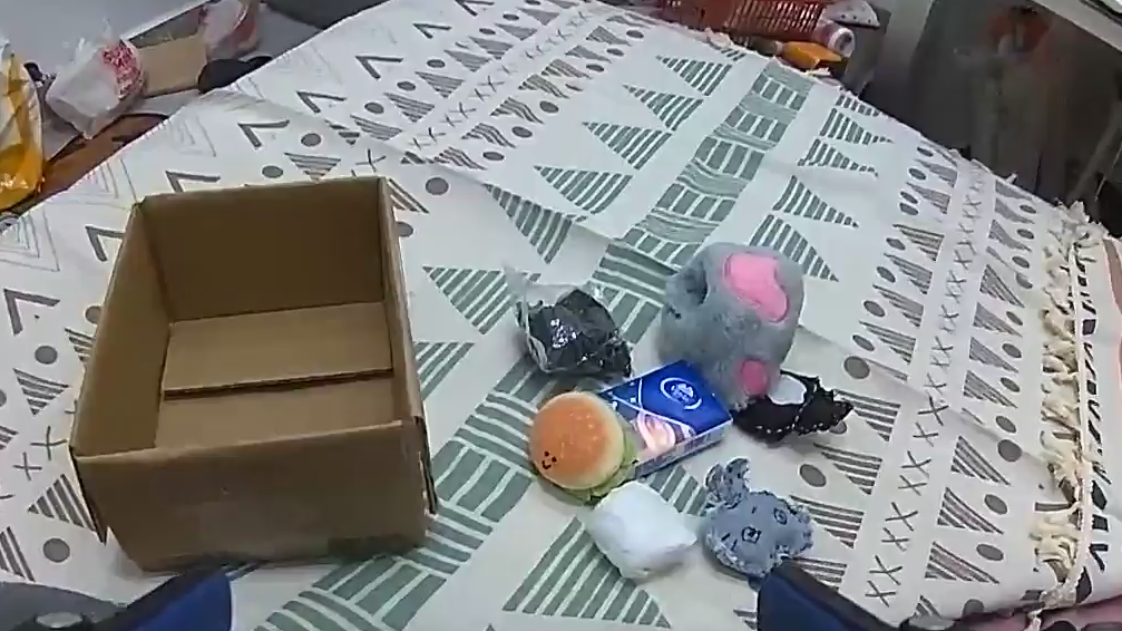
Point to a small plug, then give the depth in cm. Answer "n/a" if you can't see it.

n/a

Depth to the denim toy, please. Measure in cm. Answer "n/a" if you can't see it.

40.7 cm

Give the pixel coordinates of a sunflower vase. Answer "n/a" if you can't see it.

n/a

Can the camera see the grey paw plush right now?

yes

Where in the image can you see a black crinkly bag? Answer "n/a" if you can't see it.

(571,331)

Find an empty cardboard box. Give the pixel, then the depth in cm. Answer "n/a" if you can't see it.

(256,374), 47.6 cm

